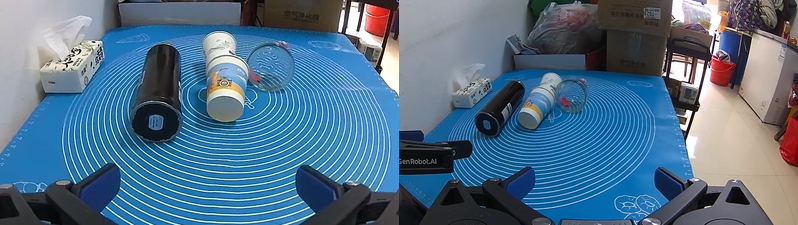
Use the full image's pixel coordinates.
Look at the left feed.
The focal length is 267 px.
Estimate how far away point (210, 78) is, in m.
0.400
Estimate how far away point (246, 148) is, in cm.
34.8
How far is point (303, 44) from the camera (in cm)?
63.1
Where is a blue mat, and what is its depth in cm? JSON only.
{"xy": [244, 156], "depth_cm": 33.7}
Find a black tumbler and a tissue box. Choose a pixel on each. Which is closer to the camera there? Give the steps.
Black tumbler: at (159, 91), depth ≈ 34.5 cm
Tissue box: at (73, 66), depth ≈ 43.1 cm
Comparison: 34.5 < 43.1
Answer: black tumbler
